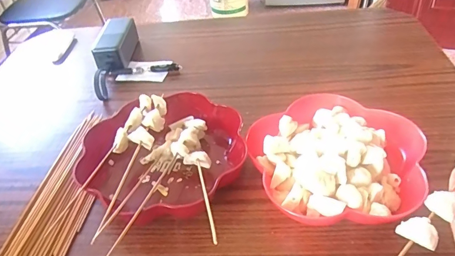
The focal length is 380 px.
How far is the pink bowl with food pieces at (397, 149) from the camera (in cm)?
46.1
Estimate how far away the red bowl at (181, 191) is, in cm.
48.5
